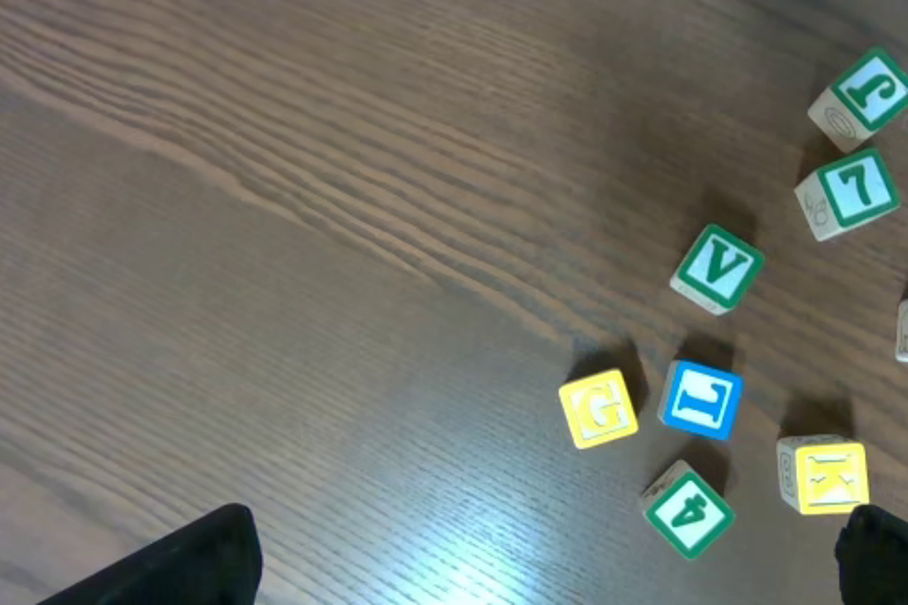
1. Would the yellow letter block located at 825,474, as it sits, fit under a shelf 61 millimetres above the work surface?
yes
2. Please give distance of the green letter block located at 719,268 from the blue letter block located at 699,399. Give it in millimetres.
approximately 60 millimetres
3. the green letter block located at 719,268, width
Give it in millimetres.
approximately 31 millimetres
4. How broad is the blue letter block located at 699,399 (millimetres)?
approximately 32 millimetres
